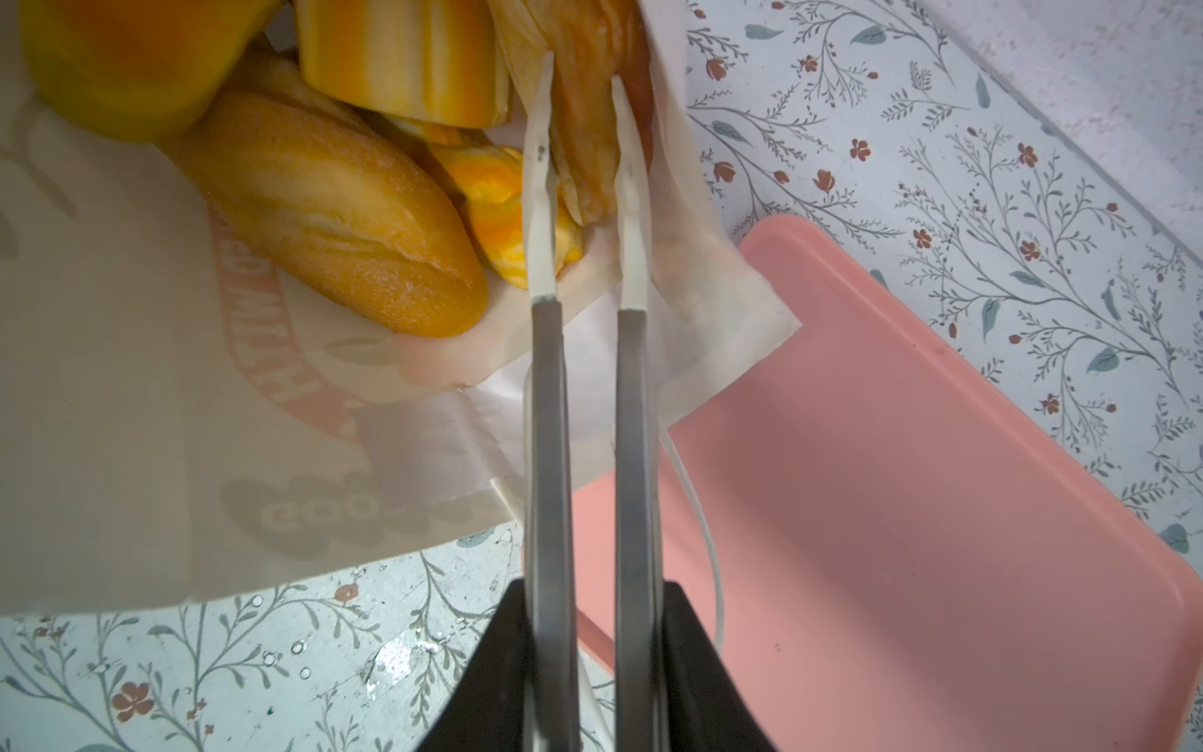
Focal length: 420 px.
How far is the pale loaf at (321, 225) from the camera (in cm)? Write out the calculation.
Physical size ≈ 6.0 cm
Edge pixels: (285, 271), (390, 142)
Apparent size = √((390 - 285)² + (271 - 142)²) = 166 px
Distance = focal length · physical size / apparent size = 420 · 6.0 / 166 = 15.2 cm
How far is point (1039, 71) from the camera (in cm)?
34.6
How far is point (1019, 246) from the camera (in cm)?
31.1
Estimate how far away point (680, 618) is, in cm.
7.2
